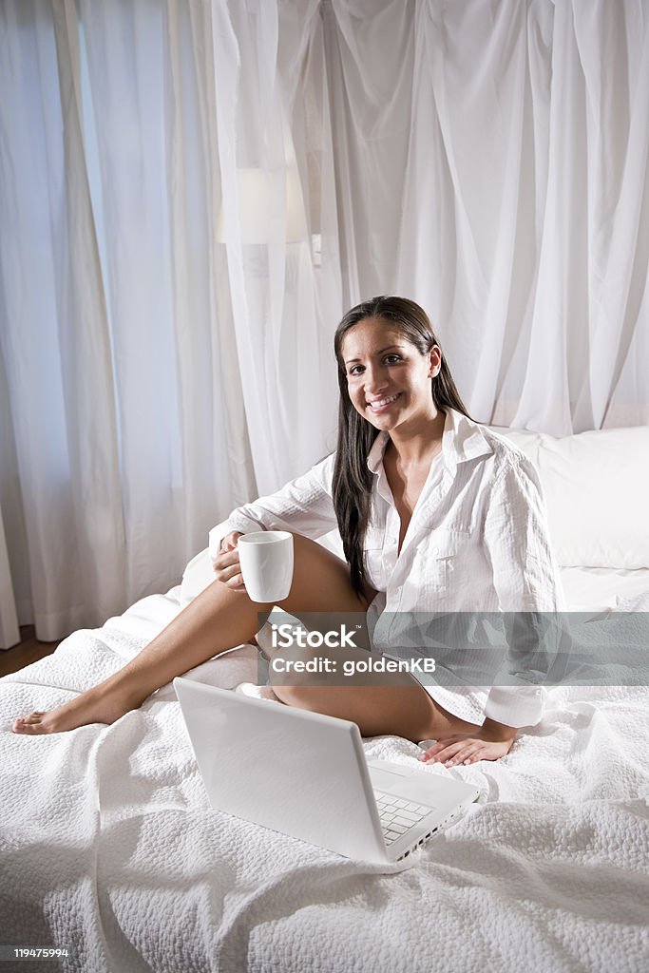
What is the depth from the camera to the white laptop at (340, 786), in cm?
112.0
